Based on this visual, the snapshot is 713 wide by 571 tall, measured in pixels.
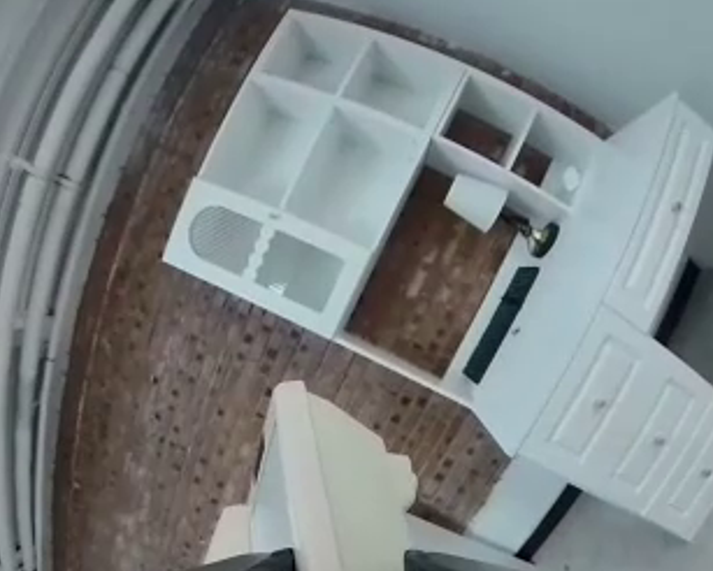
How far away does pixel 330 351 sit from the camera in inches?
56.25

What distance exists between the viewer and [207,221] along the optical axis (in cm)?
116.2

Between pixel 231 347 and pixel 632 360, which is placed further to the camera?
pixel 231 347

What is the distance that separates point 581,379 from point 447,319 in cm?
72.0

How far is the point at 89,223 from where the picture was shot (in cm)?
146.0

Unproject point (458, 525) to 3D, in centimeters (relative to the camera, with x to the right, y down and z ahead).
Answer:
(49.1, 108.2, 132.1)

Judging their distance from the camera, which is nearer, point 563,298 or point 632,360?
point 632,360

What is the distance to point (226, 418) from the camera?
145.1 cm

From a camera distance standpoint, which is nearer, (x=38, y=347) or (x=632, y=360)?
(x=632, y=360)

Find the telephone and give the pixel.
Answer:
(321, 474)

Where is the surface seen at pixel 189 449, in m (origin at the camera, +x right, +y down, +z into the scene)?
(-0.822, 0.753, 1.459)

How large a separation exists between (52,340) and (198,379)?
2.599 ft

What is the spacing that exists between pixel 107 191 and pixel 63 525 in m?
2.10

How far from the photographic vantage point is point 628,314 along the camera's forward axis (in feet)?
2.28

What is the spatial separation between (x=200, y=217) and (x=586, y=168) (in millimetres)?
1312

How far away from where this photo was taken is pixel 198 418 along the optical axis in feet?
4.80

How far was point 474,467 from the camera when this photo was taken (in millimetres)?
1341

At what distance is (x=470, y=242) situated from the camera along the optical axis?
1.41m
